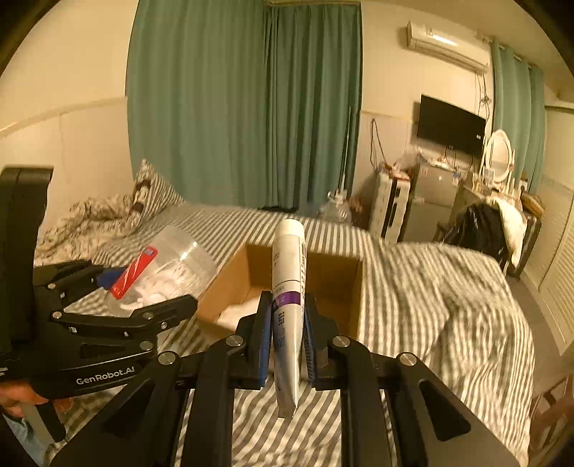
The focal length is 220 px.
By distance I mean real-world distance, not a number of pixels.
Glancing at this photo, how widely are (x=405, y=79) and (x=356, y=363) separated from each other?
2265mm

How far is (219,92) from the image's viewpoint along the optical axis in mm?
1199

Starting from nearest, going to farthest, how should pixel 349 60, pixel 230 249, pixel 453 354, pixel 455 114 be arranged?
pixel 453 354, pixel 230 249, pixel 455 114, pixel 349 60

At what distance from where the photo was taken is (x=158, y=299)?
120 millimetres

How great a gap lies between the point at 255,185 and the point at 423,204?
1.535 meters

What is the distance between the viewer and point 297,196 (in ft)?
7.566

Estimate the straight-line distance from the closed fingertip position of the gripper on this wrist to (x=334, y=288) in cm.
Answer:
28.9

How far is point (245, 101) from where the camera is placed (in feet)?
5.044

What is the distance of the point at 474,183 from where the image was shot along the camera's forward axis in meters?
1.394

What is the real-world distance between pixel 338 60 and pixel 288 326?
2323mm

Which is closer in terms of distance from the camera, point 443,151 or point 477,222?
point 477,222

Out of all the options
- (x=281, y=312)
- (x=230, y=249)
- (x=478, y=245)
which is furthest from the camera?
(x=478, y=245)

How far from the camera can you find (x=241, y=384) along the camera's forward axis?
0.205ft

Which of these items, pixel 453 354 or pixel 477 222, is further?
pixel 477 222

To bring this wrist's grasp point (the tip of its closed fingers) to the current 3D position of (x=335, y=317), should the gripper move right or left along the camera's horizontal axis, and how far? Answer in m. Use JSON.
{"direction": "right", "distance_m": 0.085}

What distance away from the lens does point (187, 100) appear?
97.5 centimetres

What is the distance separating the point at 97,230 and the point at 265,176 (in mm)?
1878

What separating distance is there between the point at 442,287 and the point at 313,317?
0.479 metres

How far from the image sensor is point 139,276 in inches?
4.77

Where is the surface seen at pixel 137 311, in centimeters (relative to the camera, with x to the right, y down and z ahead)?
(-7.9, 3.7, 9.4)

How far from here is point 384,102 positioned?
5.203 ft

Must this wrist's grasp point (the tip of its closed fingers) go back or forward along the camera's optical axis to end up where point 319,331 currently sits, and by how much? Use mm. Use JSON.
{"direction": "back", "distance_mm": 44}

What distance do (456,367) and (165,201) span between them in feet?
3.252

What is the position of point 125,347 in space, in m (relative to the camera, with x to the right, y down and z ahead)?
(-0.073, 0.048, 0.071)

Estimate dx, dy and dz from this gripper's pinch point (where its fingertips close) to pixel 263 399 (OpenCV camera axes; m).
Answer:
(-0.034, 0.185, 0.122)

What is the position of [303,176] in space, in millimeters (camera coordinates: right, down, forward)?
(166, -650, 2182)

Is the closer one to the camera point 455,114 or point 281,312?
point 281,312
